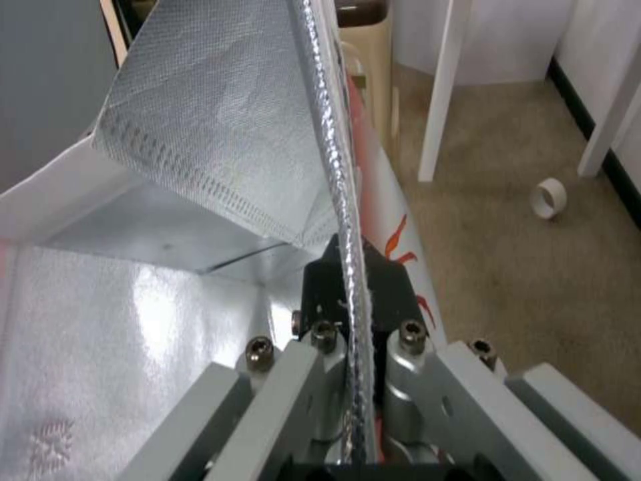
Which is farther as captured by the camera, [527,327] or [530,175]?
[530,175]

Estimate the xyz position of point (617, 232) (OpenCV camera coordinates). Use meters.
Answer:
(0.818, -0.026, 0.900)

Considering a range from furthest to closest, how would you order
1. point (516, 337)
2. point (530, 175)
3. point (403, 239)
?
point (530, 175), point (516, 337), point (403, 239)

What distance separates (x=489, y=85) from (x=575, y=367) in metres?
0.89

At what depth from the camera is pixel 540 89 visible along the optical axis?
1.25m

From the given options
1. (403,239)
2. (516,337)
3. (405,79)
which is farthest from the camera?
(405,79)

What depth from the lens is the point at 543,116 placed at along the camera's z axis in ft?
3.84

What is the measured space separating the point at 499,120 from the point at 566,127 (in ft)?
0.71

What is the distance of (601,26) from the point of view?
1.03m

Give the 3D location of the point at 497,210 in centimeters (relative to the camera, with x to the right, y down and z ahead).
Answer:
(52.8, -7.7, 98.2)

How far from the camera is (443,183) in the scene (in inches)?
41.68

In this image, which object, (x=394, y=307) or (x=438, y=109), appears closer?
(x=394, y=307)

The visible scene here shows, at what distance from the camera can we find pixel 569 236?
0.91 metres

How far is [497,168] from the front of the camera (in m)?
1.07

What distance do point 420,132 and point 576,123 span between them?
1.754 ft

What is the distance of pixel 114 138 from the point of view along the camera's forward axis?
0.13 meters

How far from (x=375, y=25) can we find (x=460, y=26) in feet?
0.69

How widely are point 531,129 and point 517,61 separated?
0.851 feet

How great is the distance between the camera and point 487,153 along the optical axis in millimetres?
1104

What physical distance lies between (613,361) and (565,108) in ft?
2.47

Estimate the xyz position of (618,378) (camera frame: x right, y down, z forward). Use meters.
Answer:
(0.652, 0.220, 0.718)

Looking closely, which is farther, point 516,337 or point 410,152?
point 410,152

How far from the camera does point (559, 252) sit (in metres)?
0.89
